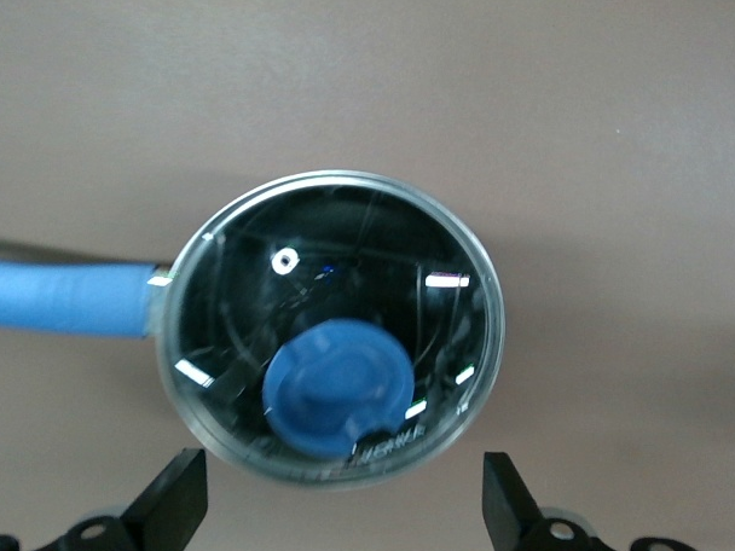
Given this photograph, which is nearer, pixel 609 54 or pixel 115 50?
pixel 115 50

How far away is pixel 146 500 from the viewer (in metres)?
0.117

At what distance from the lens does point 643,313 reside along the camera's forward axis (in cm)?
34.9

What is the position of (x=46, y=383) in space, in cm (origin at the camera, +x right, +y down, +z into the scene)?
(-21.8, 7.3, 31.8)

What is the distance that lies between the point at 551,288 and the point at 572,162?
0.291 feet

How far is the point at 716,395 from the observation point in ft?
1.231

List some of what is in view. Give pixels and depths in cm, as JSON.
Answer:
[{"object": "pot", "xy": [336, 325], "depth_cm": 21.1}]

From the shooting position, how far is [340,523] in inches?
14.67

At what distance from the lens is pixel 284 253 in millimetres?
231

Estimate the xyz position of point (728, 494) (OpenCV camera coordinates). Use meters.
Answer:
(0.319, 0.194, 0.402)

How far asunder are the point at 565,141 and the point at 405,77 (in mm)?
115

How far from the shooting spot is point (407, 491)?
37.1cm

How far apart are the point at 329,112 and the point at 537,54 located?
0.136 meters

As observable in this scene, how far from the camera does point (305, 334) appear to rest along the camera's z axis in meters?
0.212

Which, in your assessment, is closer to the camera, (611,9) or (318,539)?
(611,9)

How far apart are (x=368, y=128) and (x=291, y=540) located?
1.051ft

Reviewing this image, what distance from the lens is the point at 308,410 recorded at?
21.1 centimetres

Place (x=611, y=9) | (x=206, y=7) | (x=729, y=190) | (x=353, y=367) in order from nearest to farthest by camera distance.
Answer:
(x=353, y=367) → (x=206, y=7) → (x=611, y=9) → (x=729, y=190)
